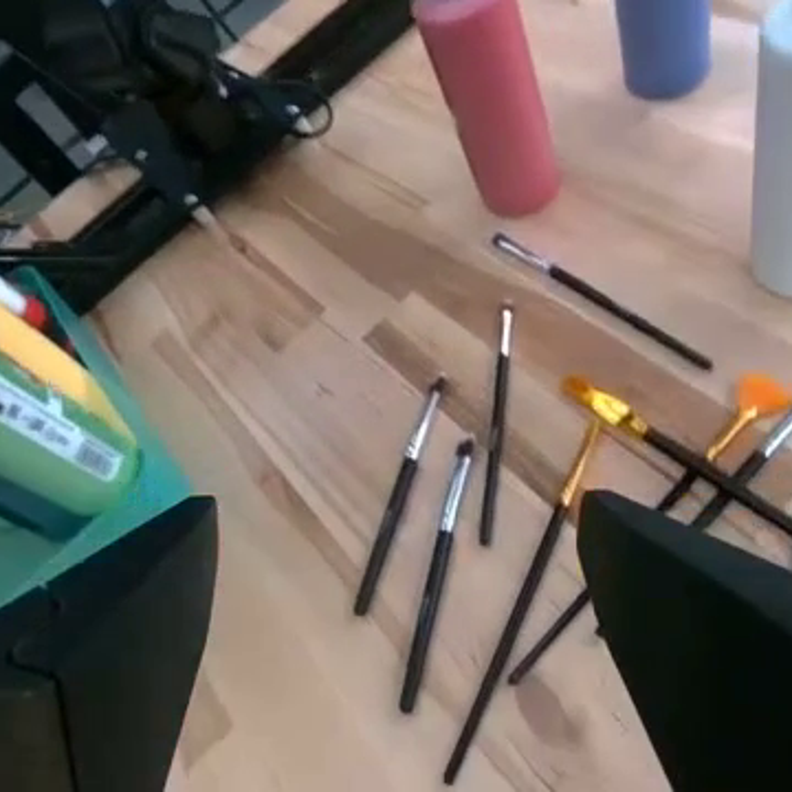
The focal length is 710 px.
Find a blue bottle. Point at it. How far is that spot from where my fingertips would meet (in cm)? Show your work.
Where the fingertips would meet: pixel (414, 517), depth ~ 10.9 cm
Blue bottle: pixel (665, 31), depth ~ 40.0 cm
Forward = object depth - fingertip depth = 40.0 - 10.9 = 29.1 cm
Right of the fingertips ~ 17.1 cm
Down from the fingertips ~ -22.4 cm
Total distance = sqrt(forward**2 + right**2 + down**2) = sqrt(29.1**2 + 17.1**2 + (-22.4)**2) = 40.5 cm
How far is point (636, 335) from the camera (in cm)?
36.1
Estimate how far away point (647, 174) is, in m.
0.41
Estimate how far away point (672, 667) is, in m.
0.08
